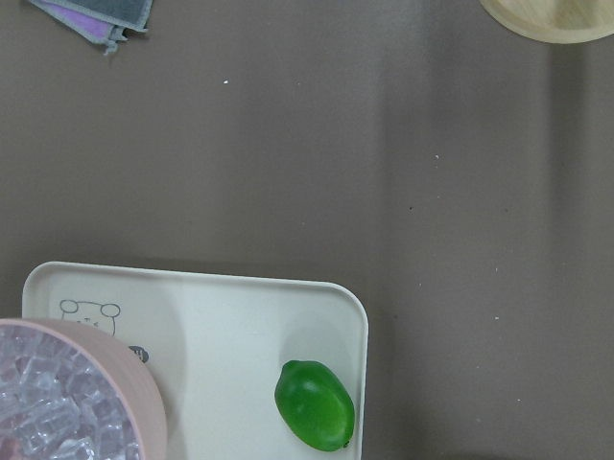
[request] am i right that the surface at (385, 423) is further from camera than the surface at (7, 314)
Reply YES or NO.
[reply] NO
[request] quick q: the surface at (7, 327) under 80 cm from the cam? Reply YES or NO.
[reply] YES
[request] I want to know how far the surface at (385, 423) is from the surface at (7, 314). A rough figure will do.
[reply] 35 cm
